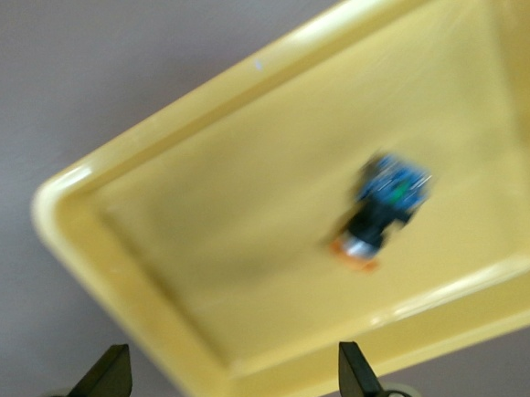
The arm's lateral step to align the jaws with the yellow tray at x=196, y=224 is 34 millimetres left.
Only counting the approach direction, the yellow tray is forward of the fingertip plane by 107 millimetres.
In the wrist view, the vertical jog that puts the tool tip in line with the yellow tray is 45 millimetres up.
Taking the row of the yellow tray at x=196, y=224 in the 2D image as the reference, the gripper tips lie below it.
